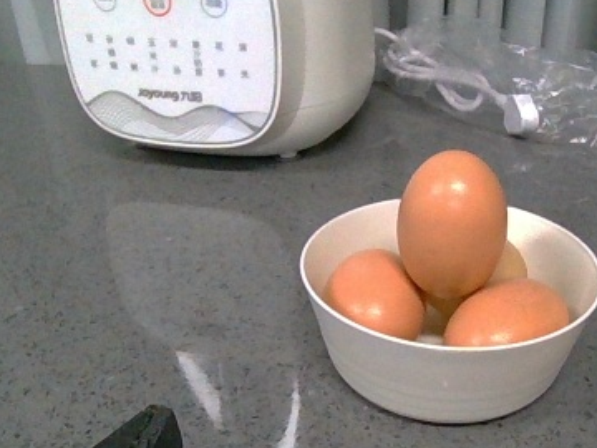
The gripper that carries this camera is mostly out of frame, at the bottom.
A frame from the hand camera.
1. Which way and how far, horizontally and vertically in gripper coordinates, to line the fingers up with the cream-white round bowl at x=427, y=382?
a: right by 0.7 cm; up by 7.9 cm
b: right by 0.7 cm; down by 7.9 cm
b
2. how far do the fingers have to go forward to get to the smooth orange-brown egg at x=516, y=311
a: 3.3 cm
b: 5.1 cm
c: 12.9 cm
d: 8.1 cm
c
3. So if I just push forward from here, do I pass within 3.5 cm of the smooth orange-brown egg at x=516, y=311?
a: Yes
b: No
b
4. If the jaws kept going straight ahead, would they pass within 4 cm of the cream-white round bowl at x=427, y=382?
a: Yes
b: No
b
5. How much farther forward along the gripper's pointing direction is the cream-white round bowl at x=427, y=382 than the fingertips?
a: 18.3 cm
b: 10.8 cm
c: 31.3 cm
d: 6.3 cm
b
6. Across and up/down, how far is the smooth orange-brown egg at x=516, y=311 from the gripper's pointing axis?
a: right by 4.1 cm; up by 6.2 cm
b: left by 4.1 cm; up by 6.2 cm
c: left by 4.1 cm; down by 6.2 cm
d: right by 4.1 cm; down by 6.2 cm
d
